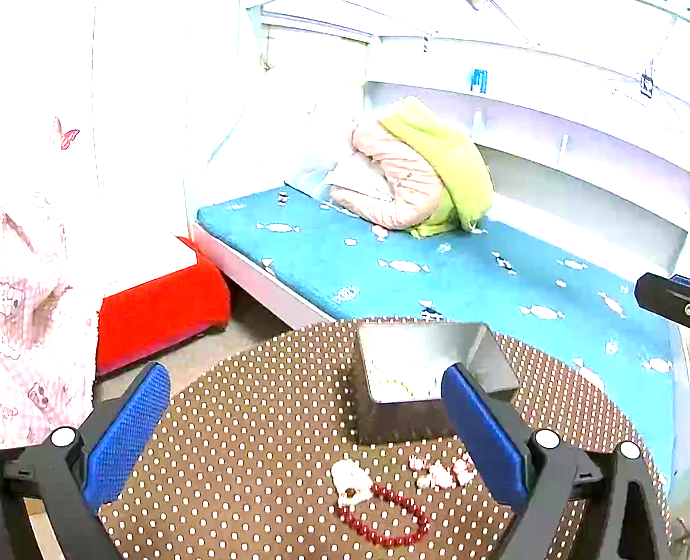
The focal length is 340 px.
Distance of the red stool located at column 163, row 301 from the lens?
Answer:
108.4 cm
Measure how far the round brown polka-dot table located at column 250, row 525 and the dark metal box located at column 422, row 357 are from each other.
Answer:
23.9 cm
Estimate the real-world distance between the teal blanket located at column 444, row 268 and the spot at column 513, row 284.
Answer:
26.7 cm
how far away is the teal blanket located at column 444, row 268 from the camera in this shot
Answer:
118.0 cm
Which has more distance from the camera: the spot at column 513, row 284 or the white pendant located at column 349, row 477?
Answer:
the spot at column 513, row 284
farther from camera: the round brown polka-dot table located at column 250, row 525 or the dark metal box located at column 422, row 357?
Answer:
the dark metal box
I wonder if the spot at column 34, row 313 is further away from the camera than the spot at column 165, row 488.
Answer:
yep
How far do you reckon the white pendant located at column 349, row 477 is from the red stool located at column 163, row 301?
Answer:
105.9 cm
